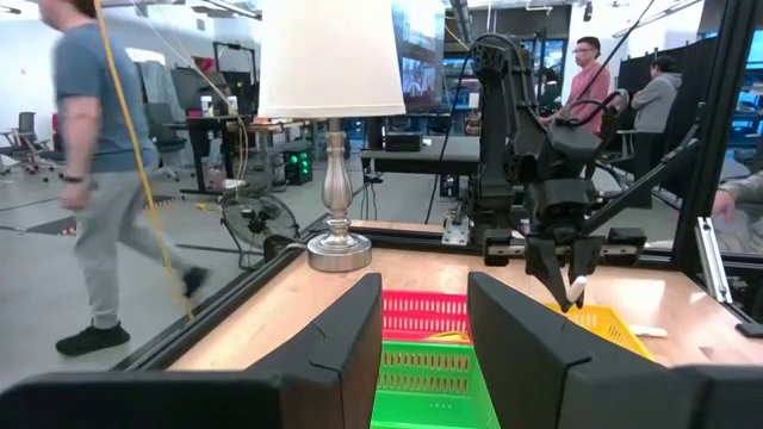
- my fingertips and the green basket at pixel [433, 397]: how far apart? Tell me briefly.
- About 33.8 centimeters.
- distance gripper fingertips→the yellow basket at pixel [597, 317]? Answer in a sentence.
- Distance is 44.1 centimeters.
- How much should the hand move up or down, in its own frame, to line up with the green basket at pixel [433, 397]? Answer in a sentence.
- Move 25.7 centimeters down.
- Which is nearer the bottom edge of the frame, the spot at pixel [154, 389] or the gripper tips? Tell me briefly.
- The spot at pixel [154, 389] is nearer the bottom of the frame than the gripper tips.
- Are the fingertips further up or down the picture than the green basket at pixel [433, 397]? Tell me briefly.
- In the picture, the fingertips appear further up.
